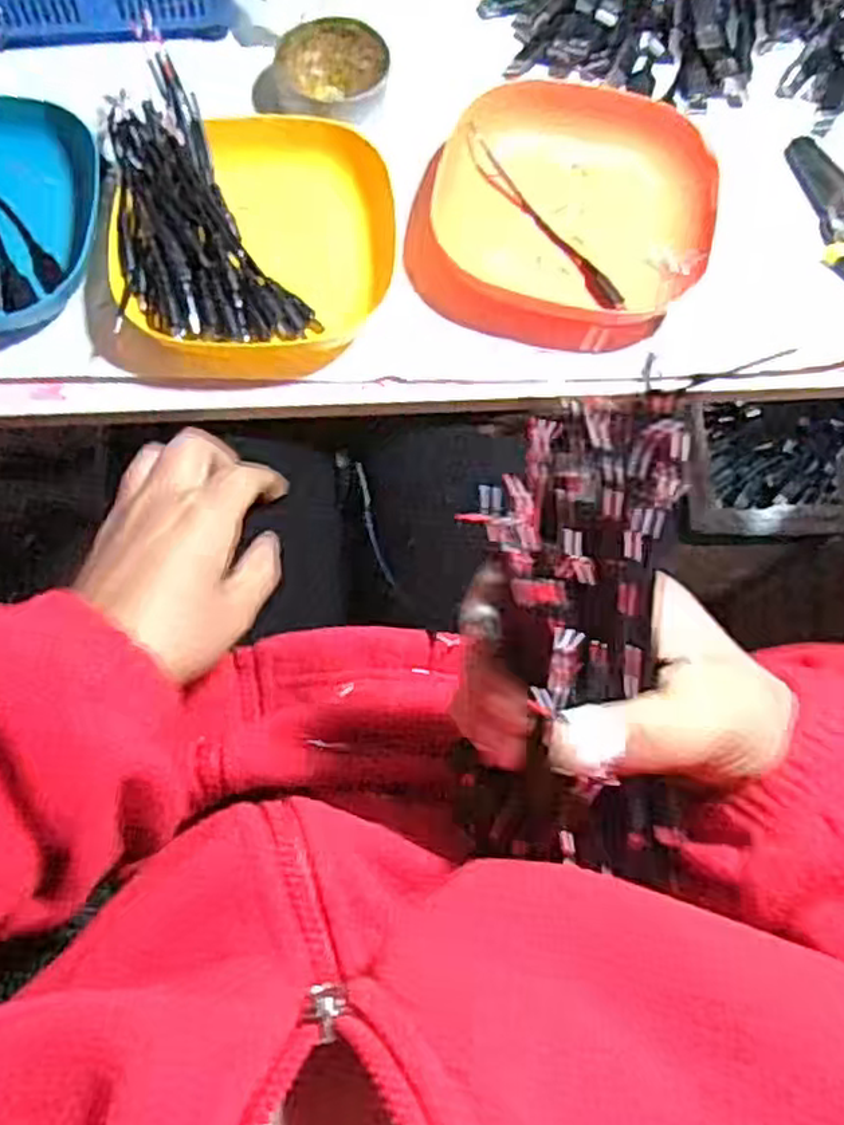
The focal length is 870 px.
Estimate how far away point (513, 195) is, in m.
0.45
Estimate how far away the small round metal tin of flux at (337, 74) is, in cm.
48.7
